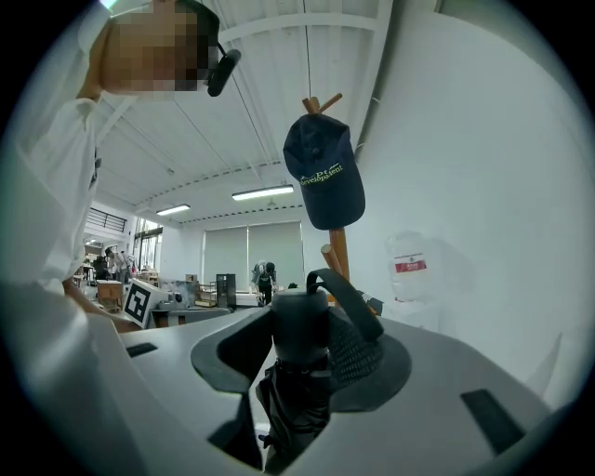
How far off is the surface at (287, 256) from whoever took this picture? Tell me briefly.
Close to 4.10 meters.
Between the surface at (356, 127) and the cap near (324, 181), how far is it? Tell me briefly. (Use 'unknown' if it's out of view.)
Close to 1.88 meters.
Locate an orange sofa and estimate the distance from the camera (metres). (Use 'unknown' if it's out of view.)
unknown
